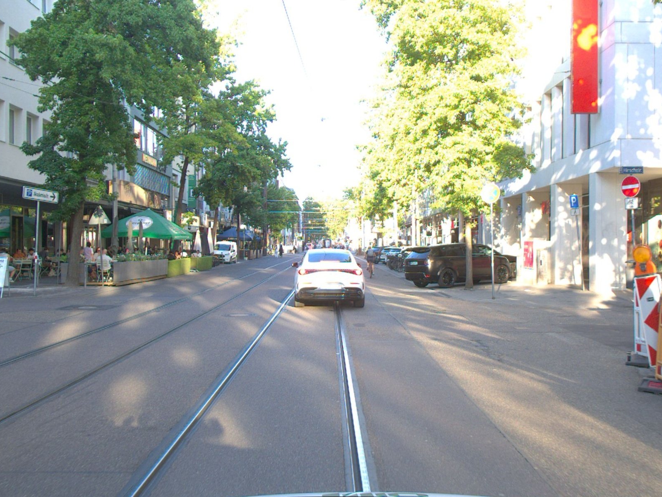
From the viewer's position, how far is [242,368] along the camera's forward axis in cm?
853

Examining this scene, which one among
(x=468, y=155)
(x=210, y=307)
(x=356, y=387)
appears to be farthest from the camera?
(x=468, y=155)

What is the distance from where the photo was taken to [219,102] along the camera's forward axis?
4116 centimetres

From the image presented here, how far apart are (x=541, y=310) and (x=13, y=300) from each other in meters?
15.1

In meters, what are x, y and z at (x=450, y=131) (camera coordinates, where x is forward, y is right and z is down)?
(25.88, 4.64, -4.34)

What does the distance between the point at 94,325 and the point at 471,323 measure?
7655mm

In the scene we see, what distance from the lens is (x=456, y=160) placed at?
25.4 metres

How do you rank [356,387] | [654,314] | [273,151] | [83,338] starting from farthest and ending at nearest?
[273,151] → [83,338] → [654,314] → [356,387]

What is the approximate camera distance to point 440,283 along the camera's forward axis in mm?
26964

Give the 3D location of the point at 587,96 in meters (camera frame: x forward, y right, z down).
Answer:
(21.57, 8.34, -4.70)

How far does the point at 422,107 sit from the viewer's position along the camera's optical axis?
27615mm

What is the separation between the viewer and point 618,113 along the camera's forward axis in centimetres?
2060

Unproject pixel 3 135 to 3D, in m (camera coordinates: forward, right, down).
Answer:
(28.29, -13.78, -4.54)

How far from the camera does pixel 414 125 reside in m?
26.5

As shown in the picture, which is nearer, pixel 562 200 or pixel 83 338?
pixel 83 338

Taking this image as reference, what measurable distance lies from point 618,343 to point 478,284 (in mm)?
16978

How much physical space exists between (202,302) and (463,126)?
42.7ft

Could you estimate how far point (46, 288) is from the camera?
79.2 feet

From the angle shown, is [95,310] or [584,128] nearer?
[95,310]

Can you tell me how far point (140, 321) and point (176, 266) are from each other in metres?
22.2

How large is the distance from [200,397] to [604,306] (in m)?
14.5

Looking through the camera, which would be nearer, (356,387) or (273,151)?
(356,387)

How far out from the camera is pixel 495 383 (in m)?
7.78
